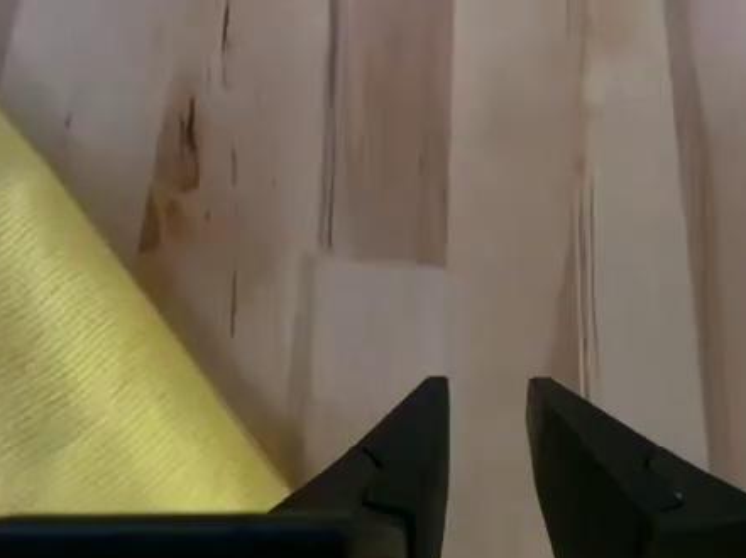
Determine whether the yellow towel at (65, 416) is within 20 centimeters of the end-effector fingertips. Yes.
